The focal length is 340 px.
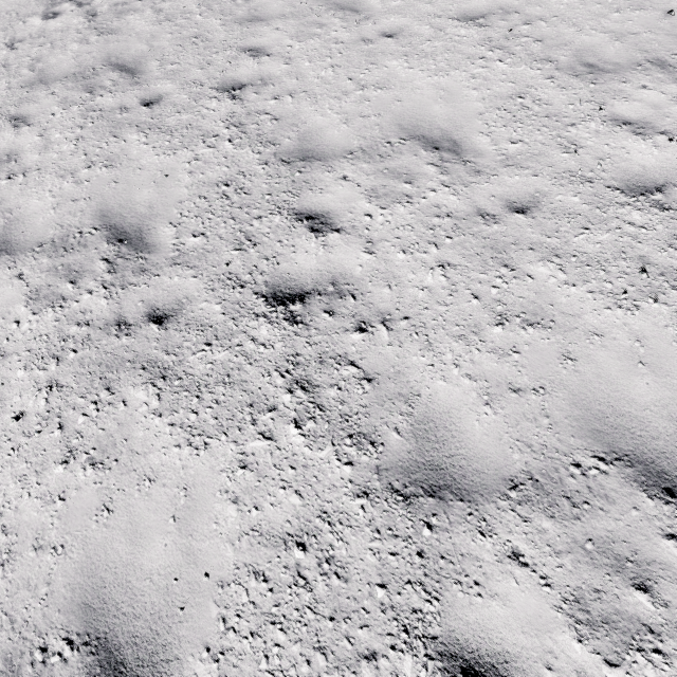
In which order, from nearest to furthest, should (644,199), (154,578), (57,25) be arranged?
(154,578)
(644,199)
(57,25)

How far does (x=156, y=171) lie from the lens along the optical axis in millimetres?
4664

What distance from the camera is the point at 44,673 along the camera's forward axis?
2336 mm

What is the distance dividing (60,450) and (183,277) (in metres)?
2.00

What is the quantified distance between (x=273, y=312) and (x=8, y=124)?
631 centimetres

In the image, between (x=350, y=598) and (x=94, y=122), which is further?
(x=94, y=122)

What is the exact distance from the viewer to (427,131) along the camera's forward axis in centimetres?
450

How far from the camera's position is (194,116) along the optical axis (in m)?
5.16

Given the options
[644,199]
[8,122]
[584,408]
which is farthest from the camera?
[8,122]

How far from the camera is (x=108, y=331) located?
3.56 m

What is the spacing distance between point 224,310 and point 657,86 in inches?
244

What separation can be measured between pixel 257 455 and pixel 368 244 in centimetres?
244

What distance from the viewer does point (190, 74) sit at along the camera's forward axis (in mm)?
5715

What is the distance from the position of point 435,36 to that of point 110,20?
664cm

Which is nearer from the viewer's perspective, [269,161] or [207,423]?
[207,423]

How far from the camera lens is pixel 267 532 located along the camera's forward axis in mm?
2596

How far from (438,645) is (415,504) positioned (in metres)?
0.84

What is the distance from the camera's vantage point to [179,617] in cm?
241

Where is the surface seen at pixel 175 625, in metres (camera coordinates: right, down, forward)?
(-1.15, 2.02, 2.39)

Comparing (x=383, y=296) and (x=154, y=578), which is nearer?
(x=154, y=578)

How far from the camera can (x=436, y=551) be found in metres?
2.45

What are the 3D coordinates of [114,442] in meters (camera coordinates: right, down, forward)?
(-1.99, 0.93, 3.02)

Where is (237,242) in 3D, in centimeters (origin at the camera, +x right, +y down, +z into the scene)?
(-118, -112, 396)
